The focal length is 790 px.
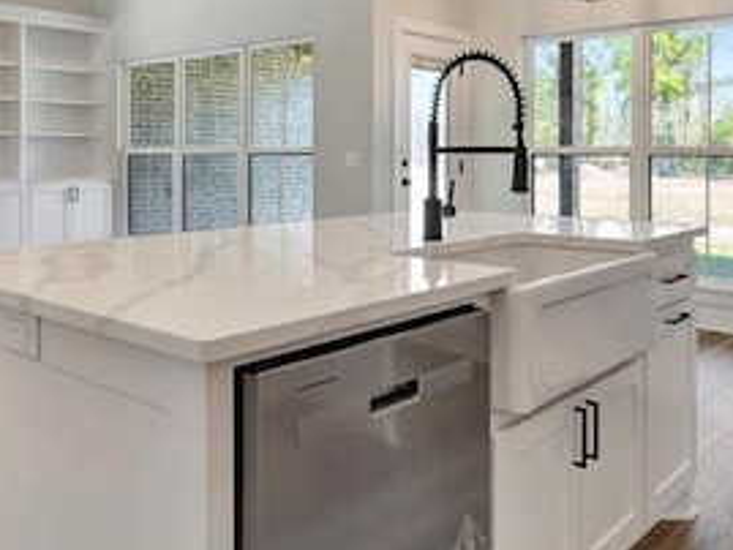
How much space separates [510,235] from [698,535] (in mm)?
1059

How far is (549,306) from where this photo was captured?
5.64ft

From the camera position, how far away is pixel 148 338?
1071 mm

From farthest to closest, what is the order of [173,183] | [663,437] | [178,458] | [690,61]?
[173,183] → [690,61] → [663,437] → [178,458]

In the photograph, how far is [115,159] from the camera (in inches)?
289

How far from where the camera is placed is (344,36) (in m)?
5.21

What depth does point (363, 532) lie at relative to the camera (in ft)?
4.39

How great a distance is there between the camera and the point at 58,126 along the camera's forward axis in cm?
723

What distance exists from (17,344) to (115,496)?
337mm

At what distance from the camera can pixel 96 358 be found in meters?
1.24

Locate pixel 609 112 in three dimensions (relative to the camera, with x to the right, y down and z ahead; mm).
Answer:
(1659, -1138, 5438)

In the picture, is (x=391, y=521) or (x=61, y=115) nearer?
(x=391, y=521)

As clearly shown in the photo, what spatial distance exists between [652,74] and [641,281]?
3.51 metres

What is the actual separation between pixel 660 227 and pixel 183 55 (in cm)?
490

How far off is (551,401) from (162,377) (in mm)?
1033

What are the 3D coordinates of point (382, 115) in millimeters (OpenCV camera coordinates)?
(103, -1084, 5218)

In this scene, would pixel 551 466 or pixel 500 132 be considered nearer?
pixel 551 466

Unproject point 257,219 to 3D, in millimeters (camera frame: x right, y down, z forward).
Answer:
(-881, -472, 6300)

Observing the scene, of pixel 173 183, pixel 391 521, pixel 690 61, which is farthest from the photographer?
pixel 173 183

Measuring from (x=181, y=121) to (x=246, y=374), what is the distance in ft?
19.4

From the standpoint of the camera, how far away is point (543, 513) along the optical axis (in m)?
1.90

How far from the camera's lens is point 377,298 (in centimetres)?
129

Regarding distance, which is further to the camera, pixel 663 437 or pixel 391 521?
pixel 663 437
